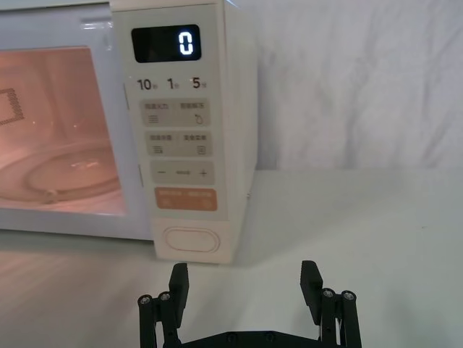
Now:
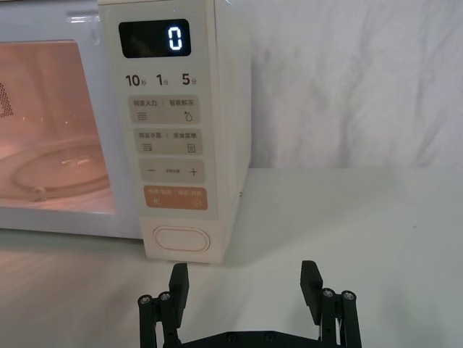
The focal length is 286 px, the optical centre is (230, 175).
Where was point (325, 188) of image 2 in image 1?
[332, 189]
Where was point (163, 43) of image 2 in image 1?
[174, 48]
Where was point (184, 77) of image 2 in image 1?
[195, 80]
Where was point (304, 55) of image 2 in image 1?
[309, 57]
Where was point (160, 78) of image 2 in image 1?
[171, 82]
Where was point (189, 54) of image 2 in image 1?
[199, 58]
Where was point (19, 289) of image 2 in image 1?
[32, 289]
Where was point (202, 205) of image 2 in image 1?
[212, 206]
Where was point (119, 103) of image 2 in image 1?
[131, 106]
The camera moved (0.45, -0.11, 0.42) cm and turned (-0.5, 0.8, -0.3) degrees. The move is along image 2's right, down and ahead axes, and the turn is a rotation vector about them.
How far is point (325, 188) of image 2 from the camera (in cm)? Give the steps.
Match in image 1: (332, 189)
Lens distortion: small
Without the rotation = (332, 189) rotated by (0.5, -0.8, 0.3) degrees = (327, 187)
Parallax in x = 327 − 325 = 2 px, too small to triangulate
Depth ≈ 45.3 cm
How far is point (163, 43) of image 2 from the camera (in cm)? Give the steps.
Match in image 1: (174, 48)
Lens distortion: small
Without the rotation = (174, 48) rotated by (0.5, -0.8, 0.3) degrees = (170, 44)
Parallax in x = 170 − 163 = 7 px, too small to triangulate
Depth ≈ 20.4 cm
